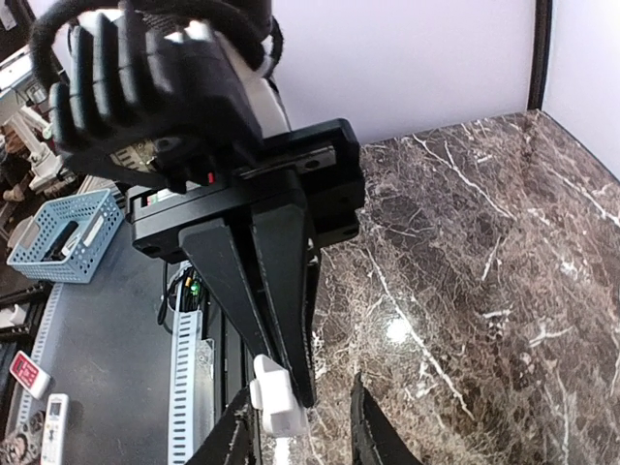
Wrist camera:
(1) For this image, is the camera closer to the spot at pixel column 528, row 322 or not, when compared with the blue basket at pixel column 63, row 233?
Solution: Yes
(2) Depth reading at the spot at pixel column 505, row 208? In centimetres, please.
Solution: 46.5
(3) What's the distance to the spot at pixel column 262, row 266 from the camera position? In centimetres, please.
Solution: 11.4
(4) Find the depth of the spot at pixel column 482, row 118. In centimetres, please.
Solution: 63.4
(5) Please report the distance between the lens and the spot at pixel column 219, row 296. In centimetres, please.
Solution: 11.4
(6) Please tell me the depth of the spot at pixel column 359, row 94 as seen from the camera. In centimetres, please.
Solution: 62.2
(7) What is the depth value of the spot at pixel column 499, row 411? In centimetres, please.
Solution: 28.7
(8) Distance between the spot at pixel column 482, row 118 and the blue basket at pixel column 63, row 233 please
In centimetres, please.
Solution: 106.0
